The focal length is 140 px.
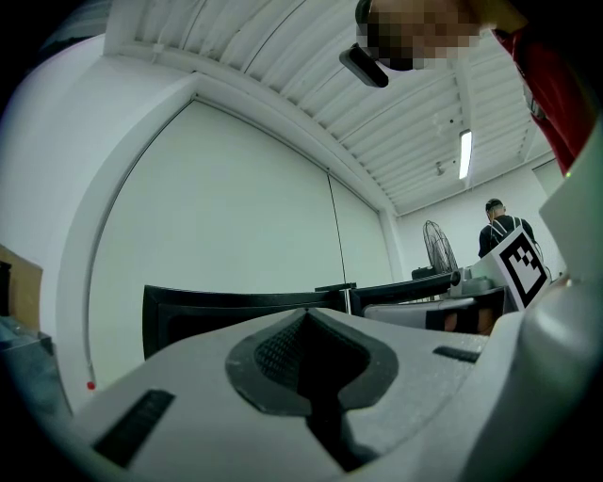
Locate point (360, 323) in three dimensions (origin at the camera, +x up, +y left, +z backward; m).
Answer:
(-0.050, -0.035, -0.075)

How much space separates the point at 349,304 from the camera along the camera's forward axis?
0.950 ft

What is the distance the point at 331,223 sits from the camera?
1.518 m

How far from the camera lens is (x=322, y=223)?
141.3 cm

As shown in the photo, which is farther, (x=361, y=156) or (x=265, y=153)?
(x=361, y=156)

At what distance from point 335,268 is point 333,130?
1.845 meters

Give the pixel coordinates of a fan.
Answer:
(439,253)

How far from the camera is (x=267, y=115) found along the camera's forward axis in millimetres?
1155

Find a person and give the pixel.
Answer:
(499,225)

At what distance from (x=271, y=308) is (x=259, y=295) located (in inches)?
1.18

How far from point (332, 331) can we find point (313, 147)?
6.336 ft

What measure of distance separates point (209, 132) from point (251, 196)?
0.658 m

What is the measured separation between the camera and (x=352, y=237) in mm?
1757

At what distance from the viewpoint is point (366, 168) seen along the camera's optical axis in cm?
228.2

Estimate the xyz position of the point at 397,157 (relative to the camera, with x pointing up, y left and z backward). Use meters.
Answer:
(1.432, -1.637, -1.997)

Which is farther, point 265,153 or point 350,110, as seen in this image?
point 350,110

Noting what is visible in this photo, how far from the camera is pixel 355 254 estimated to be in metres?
1.672

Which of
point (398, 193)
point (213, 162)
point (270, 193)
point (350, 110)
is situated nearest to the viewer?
point (213, 162)

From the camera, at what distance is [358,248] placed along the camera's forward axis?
178.6 cm
